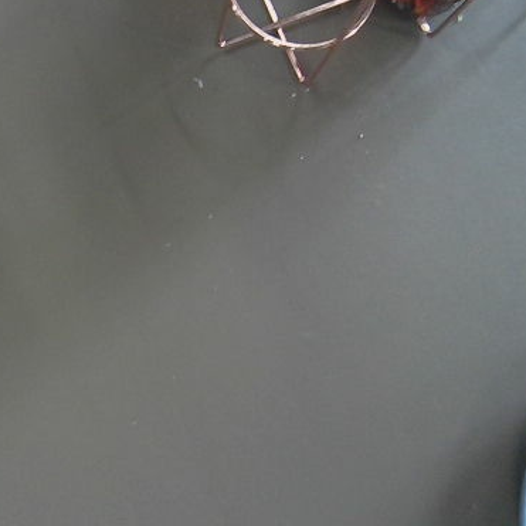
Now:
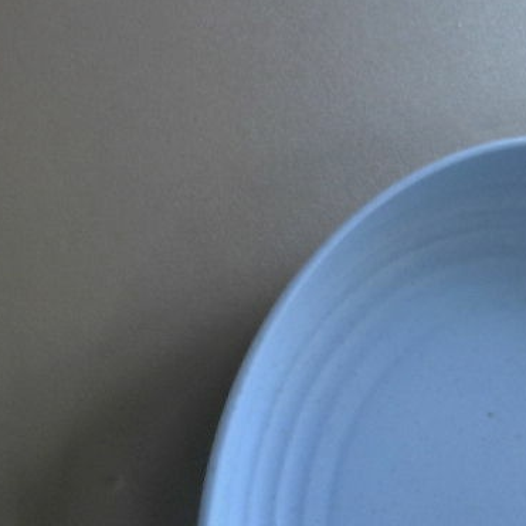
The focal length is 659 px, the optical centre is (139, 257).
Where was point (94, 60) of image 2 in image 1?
[435, 314]
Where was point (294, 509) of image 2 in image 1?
out of view
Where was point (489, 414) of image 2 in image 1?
out of view
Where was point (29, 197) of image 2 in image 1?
[417, 383]
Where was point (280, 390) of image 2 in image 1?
out of view
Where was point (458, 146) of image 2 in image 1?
out of view
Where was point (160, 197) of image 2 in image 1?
[475, 374]
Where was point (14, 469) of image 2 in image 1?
[431, 501]
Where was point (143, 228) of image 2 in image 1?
[469, 390]
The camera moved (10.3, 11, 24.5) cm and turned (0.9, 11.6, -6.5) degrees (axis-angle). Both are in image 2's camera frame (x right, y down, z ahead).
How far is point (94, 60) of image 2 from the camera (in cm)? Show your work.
Same point in image 1: (435, 314)
Lens distortion: small
Corrected for the turn = (435, 314) rotated by (-0.9, -11.6, 6.5) degrees = (279, 344)
Disparity in y = 344 - 60 = 284 px
Pixels from centre = 344 - 257 = 87 px
Depth = (focal length * move down - pixels from centre * move ahead) / disparity = (659 * 11 - 87 * 24.5) / 284 = (7249 - 2131.5) / 284 = 5117.5 / 284 = 18.0 cm
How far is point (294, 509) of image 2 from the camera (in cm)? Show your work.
Same point in image 1: out of view, so can't triangulate
Estimated depth ≈ 16.8 cm
